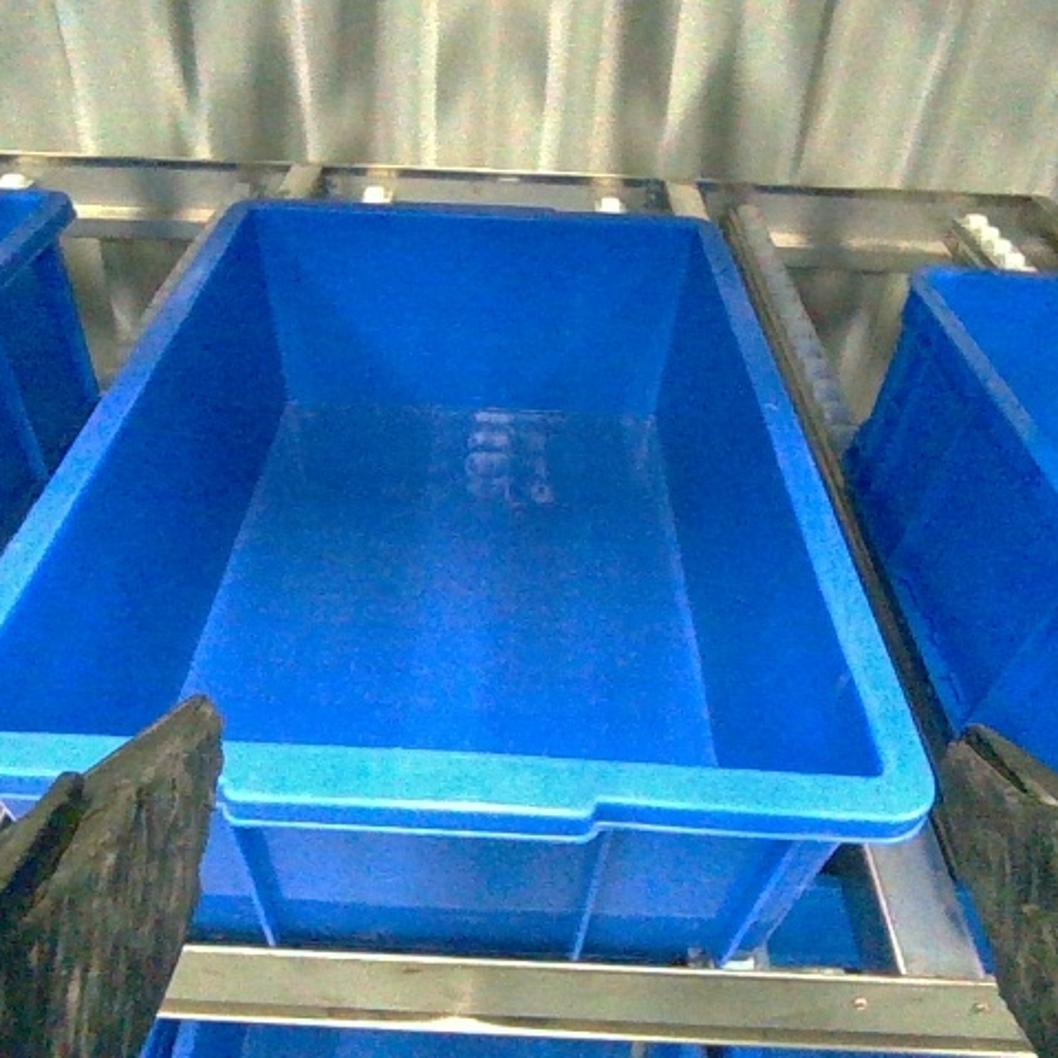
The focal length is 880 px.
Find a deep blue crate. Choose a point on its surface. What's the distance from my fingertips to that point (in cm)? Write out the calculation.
Where the fingertips would meet: at (574, 726), depth ≈ 10.2 cm
Deep blue crate: at (450, 490), depth ≈ 67.7 cm
Forward = object depth − fingertip depth = 67.7 − 10.2 = 57.5 cm
Right of the fingertips ≈ -4.4 cm
Down from the fingertips ≈ -6.0 cm
Straight-line distance = √(forward² + right² + down²) = √(57.5² + (-4.4)² + (-6.0)²) = 58.0 cm
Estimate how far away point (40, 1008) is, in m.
0.068
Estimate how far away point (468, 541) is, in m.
0.633
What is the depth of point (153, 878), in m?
0.084
